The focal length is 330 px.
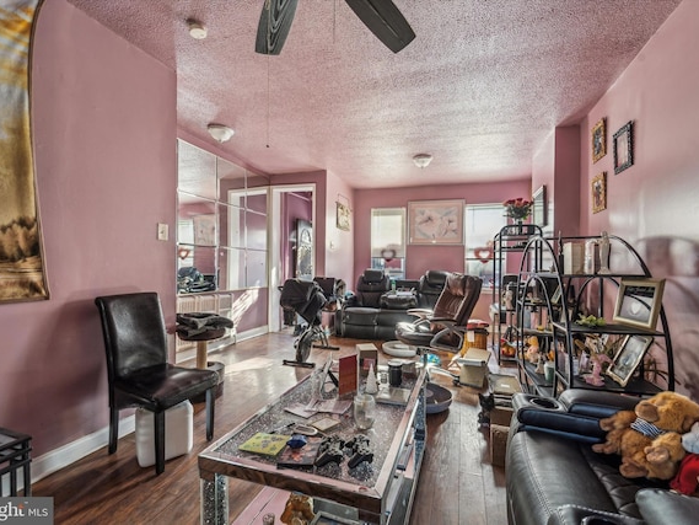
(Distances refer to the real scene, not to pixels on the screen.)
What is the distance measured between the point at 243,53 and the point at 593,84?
8.64 ft

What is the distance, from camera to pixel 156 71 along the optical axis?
2.36 metres

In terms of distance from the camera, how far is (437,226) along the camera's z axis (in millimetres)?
5936

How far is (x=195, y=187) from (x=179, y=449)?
9.76 feet

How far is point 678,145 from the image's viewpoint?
171cm

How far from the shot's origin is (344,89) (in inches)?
105

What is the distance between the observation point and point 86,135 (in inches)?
77.4

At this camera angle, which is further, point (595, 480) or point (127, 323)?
point (127, 323)

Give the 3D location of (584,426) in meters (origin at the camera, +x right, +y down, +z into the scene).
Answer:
(0.92, 0.64, 1.24)

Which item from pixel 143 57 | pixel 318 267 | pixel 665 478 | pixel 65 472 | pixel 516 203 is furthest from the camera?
pixel 318 267

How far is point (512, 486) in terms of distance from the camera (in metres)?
1.13

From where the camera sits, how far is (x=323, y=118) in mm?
3240

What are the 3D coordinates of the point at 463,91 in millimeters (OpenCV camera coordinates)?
(941, -1403, 2652)

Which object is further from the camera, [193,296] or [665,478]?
[193,296]

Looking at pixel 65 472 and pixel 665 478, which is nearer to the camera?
pixel 665 478

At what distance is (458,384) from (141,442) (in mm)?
2439

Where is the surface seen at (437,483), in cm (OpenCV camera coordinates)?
(46, 114, 168)

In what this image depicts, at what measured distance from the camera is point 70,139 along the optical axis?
1891 mm

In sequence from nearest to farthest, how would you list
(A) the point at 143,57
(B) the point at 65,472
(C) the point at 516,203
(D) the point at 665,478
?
(D) the point at 665,478
(B) the point at 65,472
(A) the point at 143,57
(C) the point at 516,203

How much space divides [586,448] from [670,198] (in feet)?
4.95

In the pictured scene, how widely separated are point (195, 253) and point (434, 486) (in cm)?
347

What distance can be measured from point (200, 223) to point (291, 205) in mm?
2469

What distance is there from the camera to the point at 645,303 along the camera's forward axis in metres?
1.72
